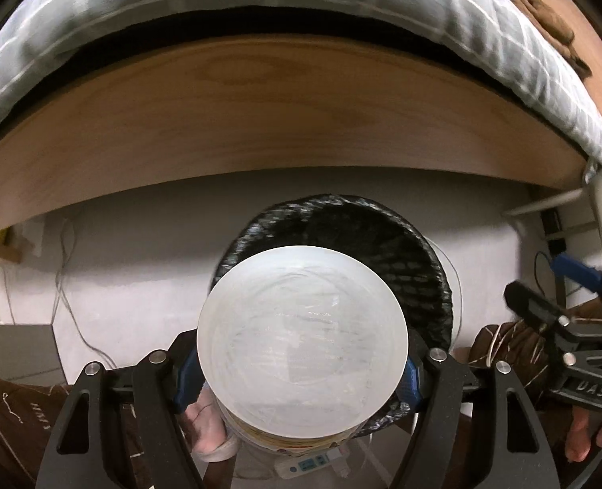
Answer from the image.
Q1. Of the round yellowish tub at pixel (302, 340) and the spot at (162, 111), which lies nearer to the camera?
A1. round yellowish tub at pixel (302, 340)

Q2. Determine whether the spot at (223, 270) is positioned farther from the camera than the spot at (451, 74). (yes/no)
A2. yes

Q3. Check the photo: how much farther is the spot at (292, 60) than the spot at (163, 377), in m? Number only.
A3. 0.066

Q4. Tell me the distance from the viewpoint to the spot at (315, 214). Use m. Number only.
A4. 0.268

